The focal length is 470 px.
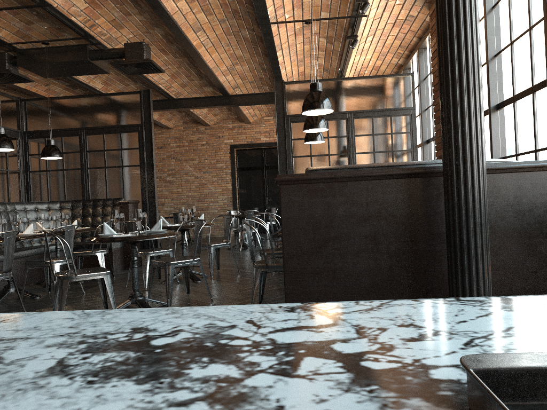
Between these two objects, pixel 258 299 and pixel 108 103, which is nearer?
pixel 258 299

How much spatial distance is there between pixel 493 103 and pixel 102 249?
5.31 m

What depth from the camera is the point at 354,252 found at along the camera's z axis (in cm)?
265

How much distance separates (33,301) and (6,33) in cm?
386

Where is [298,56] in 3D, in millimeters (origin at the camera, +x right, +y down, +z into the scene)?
(467, -2737, 8716)

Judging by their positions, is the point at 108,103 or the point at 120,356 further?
the point at 108,103

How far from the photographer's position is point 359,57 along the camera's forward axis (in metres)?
8.91

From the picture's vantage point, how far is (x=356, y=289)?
2.65 meters

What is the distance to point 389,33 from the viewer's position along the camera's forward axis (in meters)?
7.86

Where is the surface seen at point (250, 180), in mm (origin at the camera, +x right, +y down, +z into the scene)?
(-744, -795, 15164)

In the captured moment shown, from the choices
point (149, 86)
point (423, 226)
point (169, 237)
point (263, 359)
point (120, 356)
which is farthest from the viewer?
point (149, 86)

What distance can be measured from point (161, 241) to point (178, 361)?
47.3 ft

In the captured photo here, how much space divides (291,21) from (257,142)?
8.37 meters

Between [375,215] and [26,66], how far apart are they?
21.4 feet

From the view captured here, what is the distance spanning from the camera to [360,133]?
319 inches

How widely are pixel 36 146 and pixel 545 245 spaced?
8.33 metres

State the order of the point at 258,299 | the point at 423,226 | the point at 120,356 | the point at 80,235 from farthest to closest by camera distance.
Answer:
1. the point at 80,235
2. the point at 258,299
3. the point at 423,226
4. the point at 120,356

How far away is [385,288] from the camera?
2.64 metres

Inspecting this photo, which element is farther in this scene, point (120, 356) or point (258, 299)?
point (258, 299)

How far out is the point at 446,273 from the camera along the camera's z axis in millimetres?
2611

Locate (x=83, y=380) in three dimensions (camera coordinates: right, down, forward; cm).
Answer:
(-11, 10, 28)

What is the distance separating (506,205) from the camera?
8.47 feet

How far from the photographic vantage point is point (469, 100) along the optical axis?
2281 mm
